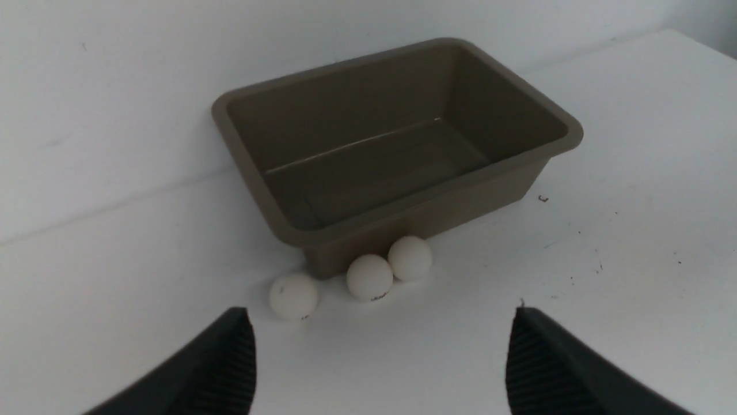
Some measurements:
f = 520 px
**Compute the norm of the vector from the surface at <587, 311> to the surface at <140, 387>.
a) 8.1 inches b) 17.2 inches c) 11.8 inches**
b)

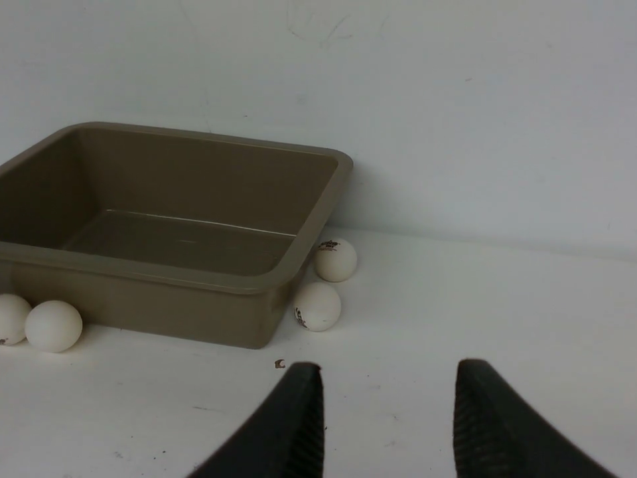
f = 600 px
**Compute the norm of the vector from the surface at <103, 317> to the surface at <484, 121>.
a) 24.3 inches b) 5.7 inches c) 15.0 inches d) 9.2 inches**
c)

